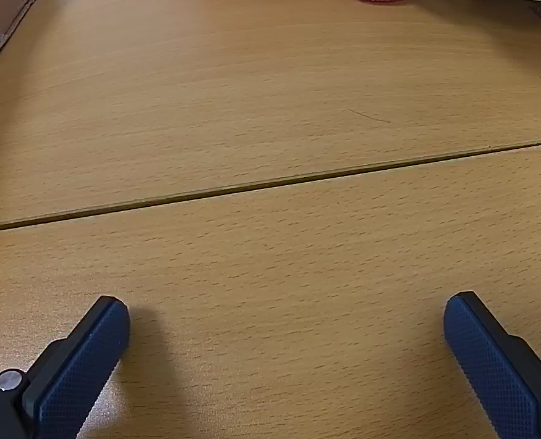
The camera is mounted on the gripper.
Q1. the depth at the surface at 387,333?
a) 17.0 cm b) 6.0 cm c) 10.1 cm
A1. c

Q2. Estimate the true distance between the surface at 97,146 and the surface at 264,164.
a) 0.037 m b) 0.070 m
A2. b

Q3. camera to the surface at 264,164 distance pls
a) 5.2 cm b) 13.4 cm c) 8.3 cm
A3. b

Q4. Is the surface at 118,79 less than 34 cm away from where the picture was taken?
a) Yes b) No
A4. a

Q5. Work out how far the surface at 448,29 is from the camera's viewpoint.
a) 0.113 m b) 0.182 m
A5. b

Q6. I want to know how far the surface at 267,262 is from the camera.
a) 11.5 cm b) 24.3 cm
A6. a

